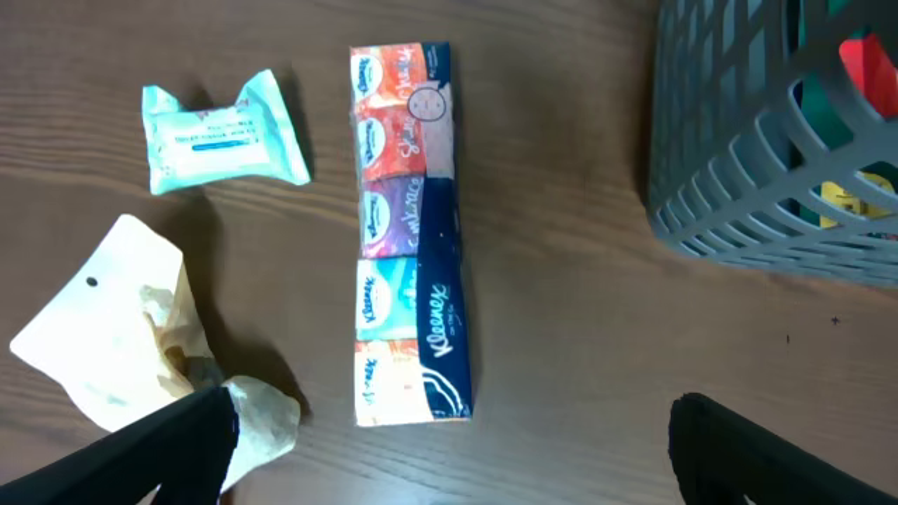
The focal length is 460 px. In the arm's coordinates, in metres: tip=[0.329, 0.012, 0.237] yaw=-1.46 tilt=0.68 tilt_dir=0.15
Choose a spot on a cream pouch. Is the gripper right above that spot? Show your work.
Cream pouch: pixel (112, 337)
Where the gripper would land: (456, 375)
Gap right in the image ≈ -0.254 m
Gap up in the image ≈ 0.021 m
Image right, in the arm's axes = (cos(yaw), sin(yaw)) = (cos(-1.46), sin(-1.46)) = (0.111, -0.994)
Image up, in the arm's axes = (-sin(yaw), cos(yaw)) = (0.994, 0.111)
Move = gap right × image right + gap up × image up = -0.254 × (0.111, -0.994) + 0.021 × (0.994, 0.111) = (-0.007, 0.255) m
Target = tip + move = (0.329, 0.012) + (-0.007, 0.255) = (0.322, 0.267) m
Distance to move = √((-0.007)² + 0.255²) = 0.255 m
Lined up (within 0.02 m)? 0.255 ≥ 0.02, so no
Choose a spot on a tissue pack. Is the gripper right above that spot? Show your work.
Tissue pack: pixel (407, 239)
Where the gripper would land: (456, 375)
Gap right in the image ≈ -0.033 m
Gap up in the image ≈ 0.086 m
Image right, in the arm's axes = (cos(yaw), sin(yaw)) = (cos(-1.46), sin(-1.46)) = (0.111, -0.994)
Image up, in the arm's axes = (-sin(yaw), cos(yaw)) = (0.994, 0.111)
Move = gap right × image right + gap up × image up = -0.033 × (0.111, -0.994) + 0.086 × (0.994, 0.111) = (0.082, 0.042) m
Target = tip + move = (0.329, 0.012) + (0.082, 0.042) = (0.411, 0.054) m
Distance to move = √(0.082² + 0.042²) = 0.092 m
Lined up (within 0.02 m)? 0.092 ≥ 0.02, so no
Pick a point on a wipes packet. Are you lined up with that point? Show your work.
Wipes packet: pixel (225, 133)
Where the gripper would land: (456, 375)
Gap right in the image ≈ -0.172 m
Gap up in the image ≈ 0.167 m
Image right, in the arm's axes = (cos(yaw), sin(yaw)) = (cos(-1.46), sin(-1.46)) = (0.111, -0.994)
Image up, in the arm's axes = (-sin(yaw), cos(yaw)) = (0.994, 0.111)
Move = gap right × image right + gap up × image up = -0.172 × (0.111, -0.994) + 0.167 × (0.994, 0.111) = (0.147, 0.190) m
Target = tip + move = (0.329, 0.012) + (0.147, 0.190) = (0.476, 0.202) m
Distance to move = √(0.147² + 0.190²) = 0.240 m
Lined up (within 0.02 m)? 0.240 ≥ 0.02, so no
